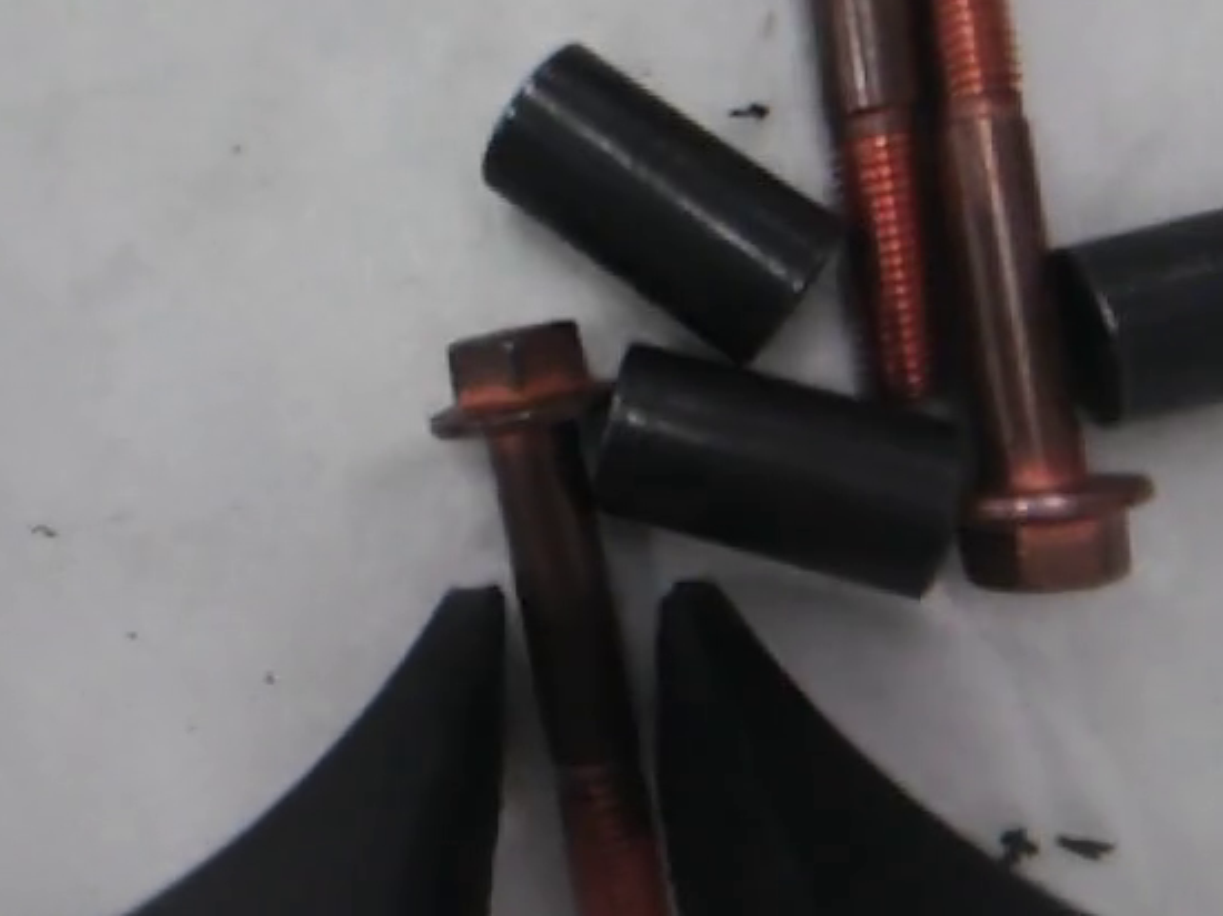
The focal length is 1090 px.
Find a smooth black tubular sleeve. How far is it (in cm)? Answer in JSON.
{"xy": [777, 465], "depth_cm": 10.9}
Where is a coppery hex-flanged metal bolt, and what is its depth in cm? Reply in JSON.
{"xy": [548, 561], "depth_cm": 11.3}
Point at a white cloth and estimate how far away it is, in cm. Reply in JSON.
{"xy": [143, 183], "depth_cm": 12.9}
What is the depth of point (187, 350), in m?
0.13
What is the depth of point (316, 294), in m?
0.13
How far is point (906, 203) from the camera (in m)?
0.11
